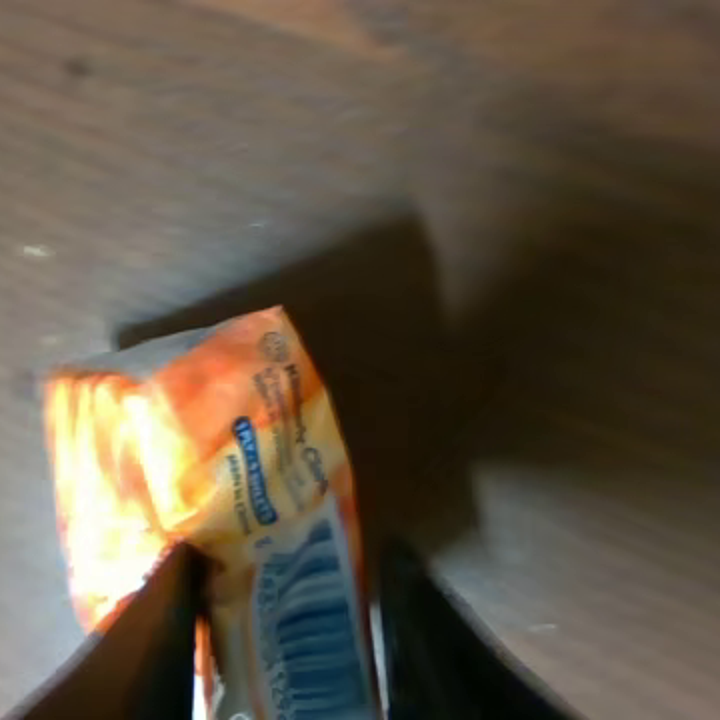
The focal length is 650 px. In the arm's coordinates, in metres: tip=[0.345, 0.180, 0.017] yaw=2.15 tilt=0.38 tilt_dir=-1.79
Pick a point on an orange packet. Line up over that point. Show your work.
Orange packet: at (197, 451)
Spot straight below the gripper: (272, 595)
Error right in the picture ~ -0.007 m
Error up in the picture ~ 0.024 m
Picture right, in the arm's axes = (cos(yaw), sin(yaw)) = (cos(2.15), sin(2.15)) = (-0.547, 0.837)
Picture up, in the arm's axes = (-sin(yaw), cos(yaw)) = (-0.837, -0.547)
Move = error right * picture right + error up * picture up = -0.007 * (-0.547, 0.837) + 0.024 * (-0.837, -0.547) = (-0.016, -0.019) m
New position = tip + move = (0.345, 0.180) + (-0.016, -0.019) = (0.329, 0.161) m
Distance to move = sqrt((-0.016)**2 + (-0.019)**2) = 0.025 m
Lined up already (within 0.02 m)? 0.025 >= 0.02, so no
